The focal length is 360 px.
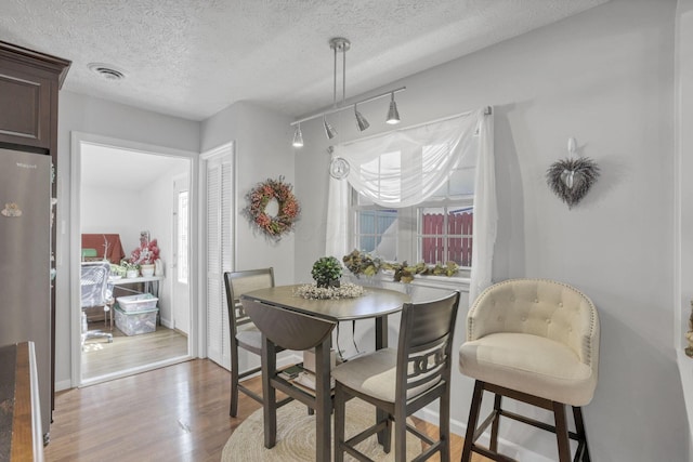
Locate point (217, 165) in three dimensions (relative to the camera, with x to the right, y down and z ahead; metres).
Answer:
(-1.34, -0.68, 3.75)

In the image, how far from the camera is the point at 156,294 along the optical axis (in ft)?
17.7

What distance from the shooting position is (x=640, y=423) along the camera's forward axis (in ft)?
5.87

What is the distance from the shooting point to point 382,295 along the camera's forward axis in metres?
2.40

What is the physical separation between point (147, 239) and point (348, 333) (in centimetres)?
391

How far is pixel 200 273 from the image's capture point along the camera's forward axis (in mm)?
3840

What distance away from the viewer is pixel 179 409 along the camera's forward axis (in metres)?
2.76

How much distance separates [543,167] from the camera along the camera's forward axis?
6.94ft

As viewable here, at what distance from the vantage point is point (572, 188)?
6.42ft

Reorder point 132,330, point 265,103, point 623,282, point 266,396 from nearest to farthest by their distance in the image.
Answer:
point 623,282
point 266,396
point 265,103
point 132,330

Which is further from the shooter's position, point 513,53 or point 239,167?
point 239,167

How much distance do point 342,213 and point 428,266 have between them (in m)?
0.95

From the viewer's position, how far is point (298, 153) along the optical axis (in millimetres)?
3785

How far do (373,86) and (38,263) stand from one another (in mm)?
2661

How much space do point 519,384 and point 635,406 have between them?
69 cm

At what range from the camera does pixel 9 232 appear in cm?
209

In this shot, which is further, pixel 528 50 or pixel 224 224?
pixel 224 224

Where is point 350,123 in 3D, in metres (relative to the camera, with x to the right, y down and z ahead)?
(0.03, -0.96, 3.25)

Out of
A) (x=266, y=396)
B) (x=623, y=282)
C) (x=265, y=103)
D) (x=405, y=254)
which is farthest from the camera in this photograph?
(x=265, y=103)

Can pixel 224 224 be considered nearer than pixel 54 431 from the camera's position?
No

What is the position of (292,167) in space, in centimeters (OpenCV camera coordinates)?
(-56, -67, 381)

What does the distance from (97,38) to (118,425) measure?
101 inches

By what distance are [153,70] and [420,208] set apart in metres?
2.27
